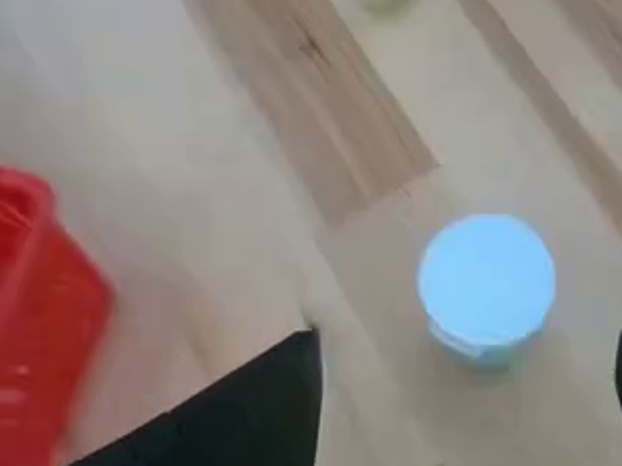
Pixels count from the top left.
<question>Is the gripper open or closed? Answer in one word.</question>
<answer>Open</answer>
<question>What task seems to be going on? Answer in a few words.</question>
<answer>Picking up a small container</answer>
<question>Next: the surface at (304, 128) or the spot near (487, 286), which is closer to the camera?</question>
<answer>The spot near (487, 286)</answer>
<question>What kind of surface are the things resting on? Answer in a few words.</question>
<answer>A light wood-grain surface</answer>
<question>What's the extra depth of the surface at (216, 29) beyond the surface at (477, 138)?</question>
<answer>3.4 centimeters</answer>
